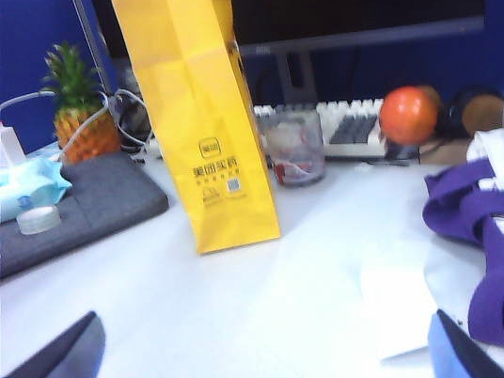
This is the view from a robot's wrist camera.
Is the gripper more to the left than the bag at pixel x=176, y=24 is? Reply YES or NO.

NO

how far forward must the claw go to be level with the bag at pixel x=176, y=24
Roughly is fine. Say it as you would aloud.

Thirty-three centimetres

